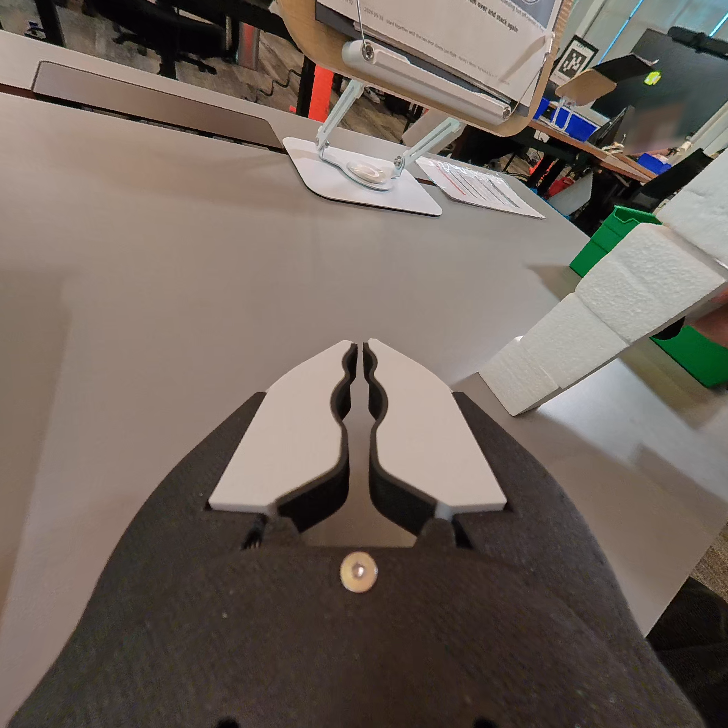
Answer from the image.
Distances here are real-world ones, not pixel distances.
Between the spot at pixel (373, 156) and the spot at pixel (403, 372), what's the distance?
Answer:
I get 58 cm.
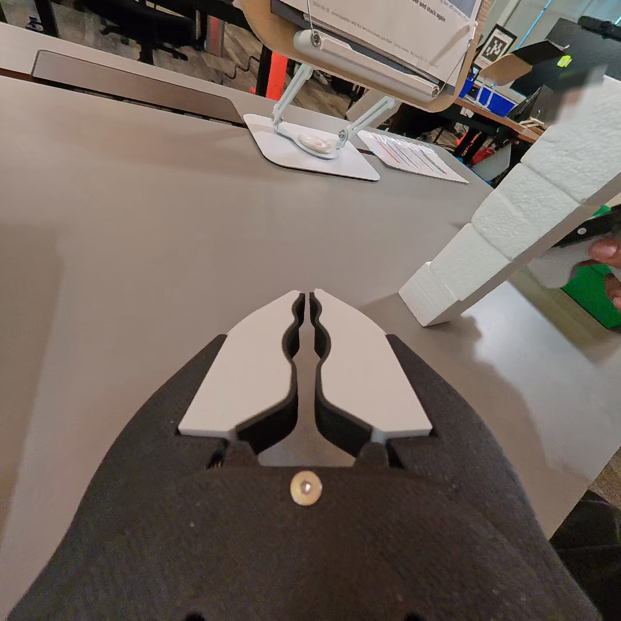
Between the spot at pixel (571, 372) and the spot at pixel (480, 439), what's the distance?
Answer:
I get 37 cm.
